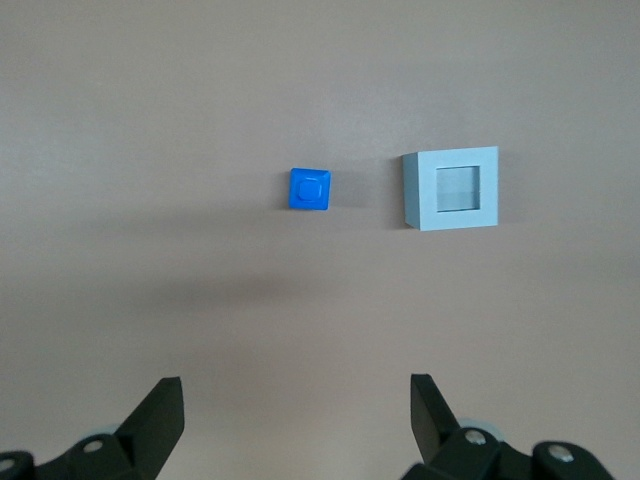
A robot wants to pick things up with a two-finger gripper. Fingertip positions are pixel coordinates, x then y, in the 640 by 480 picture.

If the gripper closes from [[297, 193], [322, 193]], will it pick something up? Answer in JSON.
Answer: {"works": false, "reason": "too_narrow"}

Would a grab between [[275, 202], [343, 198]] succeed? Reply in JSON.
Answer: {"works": true}

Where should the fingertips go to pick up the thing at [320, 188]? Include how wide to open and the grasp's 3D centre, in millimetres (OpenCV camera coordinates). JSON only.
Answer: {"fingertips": [[282, 187], [338, 190]], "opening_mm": 67, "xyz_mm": [-17, -62, 466]}

